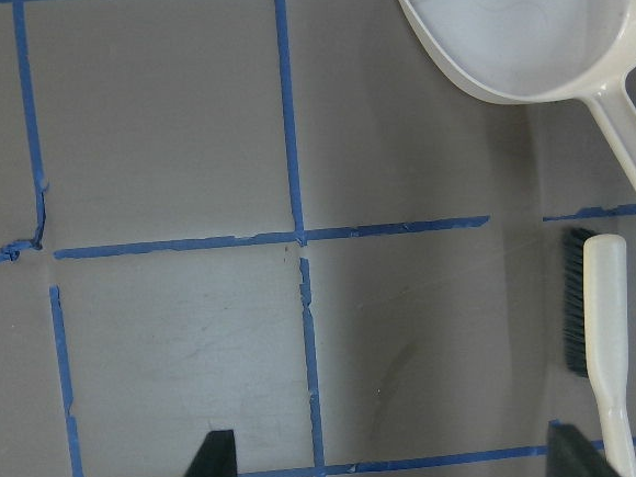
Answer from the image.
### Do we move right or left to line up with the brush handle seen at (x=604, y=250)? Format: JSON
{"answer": "right"}

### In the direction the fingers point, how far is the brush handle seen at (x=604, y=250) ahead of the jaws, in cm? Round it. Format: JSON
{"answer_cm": 30}

